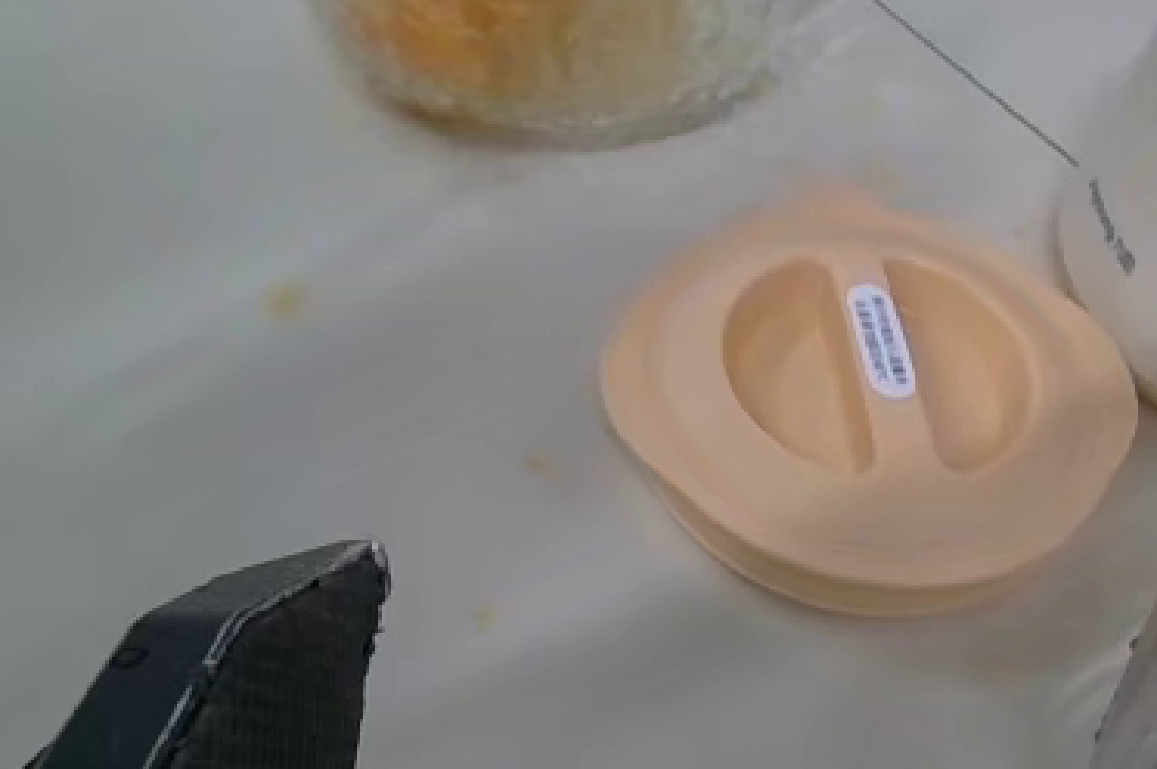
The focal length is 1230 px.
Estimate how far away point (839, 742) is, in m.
0.27
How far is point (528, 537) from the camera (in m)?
0.30
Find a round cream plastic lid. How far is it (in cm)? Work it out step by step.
Position in the image: (876, 410)
Edges: (656, 279), (1066, 536)
Apparent size = √((1066 - 656)² + (536 - 279)²) = 484 px
True size ≈ 12.4 cm
Distance from the camera = focal length × true size / apparent size = 1230 × 12.4 / 484 = 31.5 cm
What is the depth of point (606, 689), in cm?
27.6
